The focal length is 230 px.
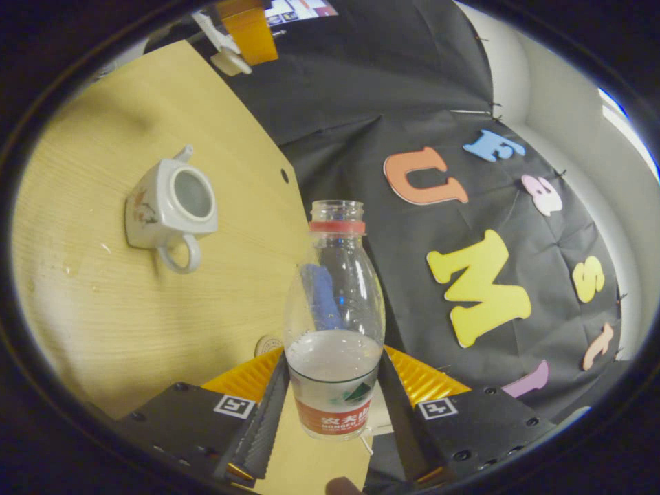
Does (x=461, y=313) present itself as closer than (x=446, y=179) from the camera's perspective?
Yes

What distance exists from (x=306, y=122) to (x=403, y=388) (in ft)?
3.495

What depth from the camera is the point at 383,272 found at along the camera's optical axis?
64.1cm

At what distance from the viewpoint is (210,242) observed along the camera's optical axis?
24.8cm

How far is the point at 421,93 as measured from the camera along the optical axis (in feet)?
2.625

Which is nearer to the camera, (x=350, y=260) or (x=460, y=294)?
(x=350, y=260)

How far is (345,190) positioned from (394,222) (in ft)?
0.755

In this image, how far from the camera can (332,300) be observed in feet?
0.321

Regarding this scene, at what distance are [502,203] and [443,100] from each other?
0.801m

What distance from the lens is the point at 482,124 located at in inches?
37.52

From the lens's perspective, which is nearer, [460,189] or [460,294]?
[460,294]

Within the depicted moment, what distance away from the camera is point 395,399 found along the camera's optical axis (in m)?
0.075

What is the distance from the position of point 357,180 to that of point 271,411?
0.830m

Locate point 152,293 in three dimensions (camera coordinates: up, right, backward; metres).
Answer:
(-0.043, -0.153, -0.140)

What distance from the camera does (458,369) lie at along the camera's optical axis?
1.545 feet

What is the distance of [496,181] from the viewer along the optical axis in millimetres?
734

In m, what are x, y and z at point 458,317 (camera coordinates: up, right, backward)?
(-0.234, 0.379, -0.541)
